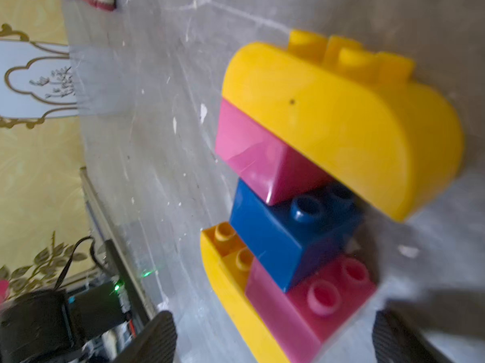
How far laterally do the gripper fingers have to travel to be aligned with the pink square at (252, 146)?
Left 0.6 cm
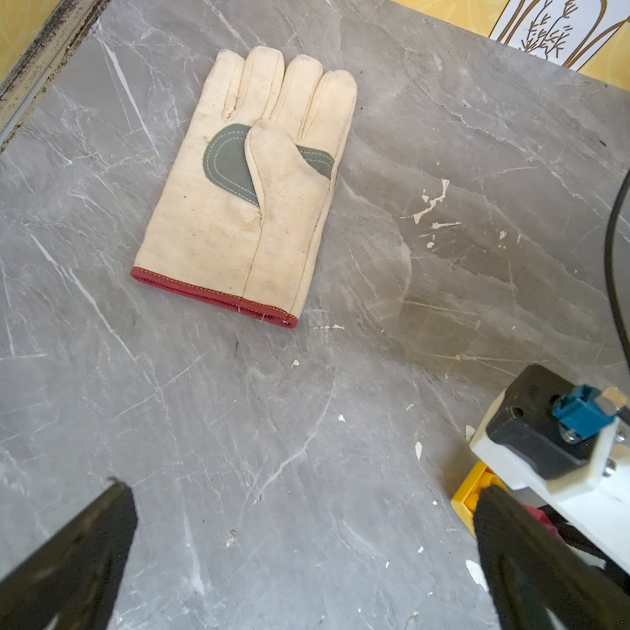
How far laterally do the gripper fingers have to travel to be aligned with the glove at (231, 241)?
Left 5.3 cm
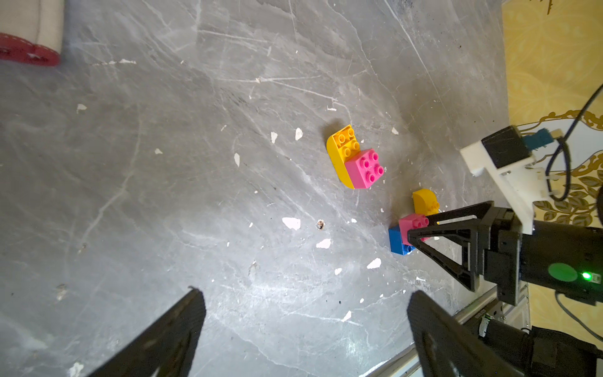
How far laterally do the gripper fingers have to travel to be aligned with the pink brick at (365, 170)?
Right 6.6 cm
